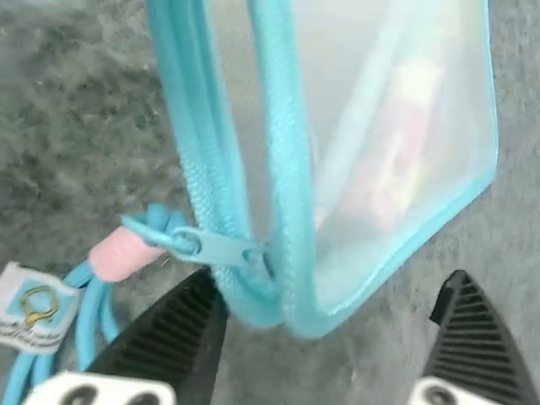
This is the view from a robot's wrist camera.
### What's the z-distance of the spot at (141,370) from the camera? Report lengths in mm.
Estimated at 80 mm.

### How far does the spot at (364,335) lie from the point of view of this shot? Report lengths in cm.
Its depth is about 20.2 cm.

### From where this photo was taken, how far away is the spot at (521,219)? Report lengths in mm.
Close to 266 mm.

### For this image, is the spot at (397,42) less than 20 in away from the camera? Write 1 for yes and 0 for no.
1

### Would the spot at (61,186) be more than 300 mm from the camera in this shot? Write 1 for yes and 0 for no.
0

